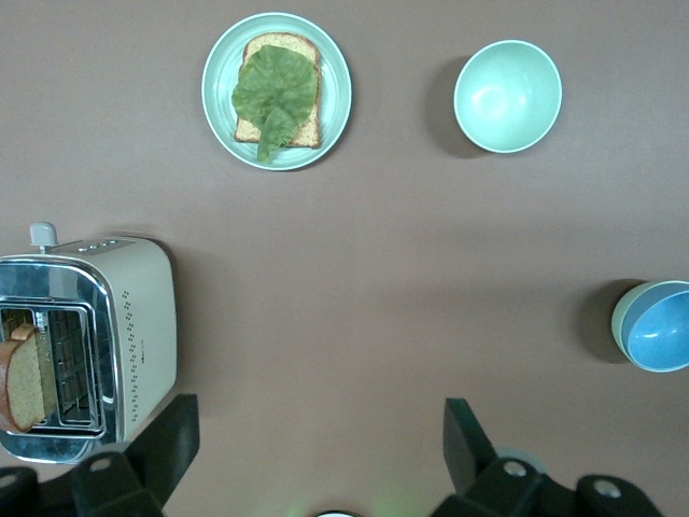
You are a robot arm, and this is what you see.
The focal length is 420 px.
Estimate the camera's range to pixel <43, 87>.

577 millimeters

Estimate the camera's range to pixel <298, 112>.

549 millimeters

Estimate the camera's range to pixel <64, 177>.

600 millimeters

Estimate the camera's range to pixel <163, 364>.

580 millimeters

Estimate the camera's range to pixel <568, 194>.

597 millimeters

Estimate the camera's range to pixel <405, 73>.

569 millimeters

